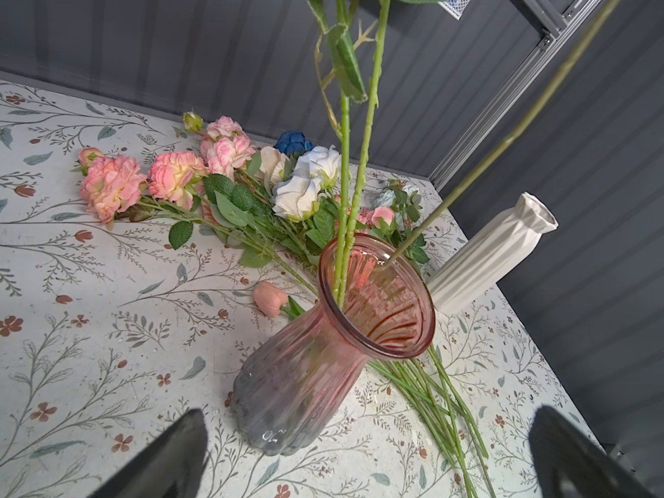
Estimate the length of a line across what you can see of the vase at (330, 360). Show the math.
True size: about 21.6 cm
Edge pixels: (265, 453), (404, 258)
Size in the image = sqrt((404 - 265)^2 + (453 - 258)^2) = 239 px
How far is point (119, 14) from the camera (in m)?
0.453
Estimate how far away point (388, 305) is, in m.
0.272
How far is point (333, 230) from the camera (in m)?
0.473
